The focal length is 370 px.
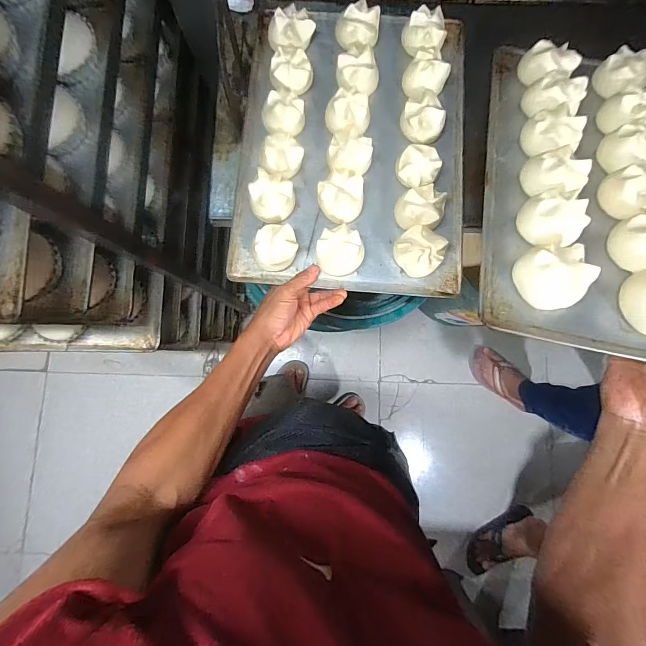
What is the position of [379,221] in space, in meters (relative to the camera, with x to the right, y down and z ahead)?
(0.083, -0.152, 0.528)

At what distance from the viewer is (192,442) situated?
0.389 metres

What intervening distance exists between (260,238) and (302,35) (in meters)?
0.335

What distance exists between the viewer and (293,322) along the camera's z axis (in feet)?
1.640

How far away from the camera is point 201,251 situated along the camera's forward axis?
0.883 meters

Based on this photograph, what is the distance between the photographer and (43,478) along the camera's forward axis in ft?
4.343

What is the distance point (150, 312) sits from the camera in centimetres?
66.7

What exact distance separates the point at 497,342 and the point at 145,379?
4.170 feet

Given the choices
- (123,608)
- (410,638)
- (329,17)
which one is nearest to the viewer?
(123,608)

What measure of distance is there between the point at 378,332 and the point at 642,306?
97.2 centimetres

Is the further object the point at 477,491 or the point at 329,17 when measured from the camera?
the point at 477,491

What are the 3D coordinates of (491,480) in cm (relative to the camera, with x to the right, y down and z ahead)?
(57.6, 53.0, 128.6)

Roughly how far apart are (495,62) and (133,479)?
0.697 metres

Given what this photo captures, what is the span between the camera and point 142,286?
65.3 cm

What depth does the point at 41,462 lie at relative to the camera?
1313 millimetres

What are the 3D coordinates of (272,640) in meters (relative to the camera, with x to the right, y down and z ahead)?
(-0.026, 0.165, 0.203)

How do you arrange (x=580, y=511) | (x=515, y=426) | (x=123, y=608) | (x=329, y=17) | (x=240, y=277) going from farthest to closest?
(x=515, y=426), (x=329, y=17), (x=240, y=277), (x=580, y=511), (x=123, y=608)

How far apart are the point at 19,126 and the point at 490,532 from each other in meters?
1.530

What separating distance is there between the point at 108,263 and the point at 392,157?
0.459 meters

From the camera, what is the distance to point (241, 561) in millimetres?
247

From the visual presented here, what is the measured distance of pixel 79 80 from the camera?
0.484 metres

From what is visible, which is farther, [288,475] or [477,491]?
[477,491]

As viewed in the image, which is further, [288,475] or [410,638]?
[288,475]
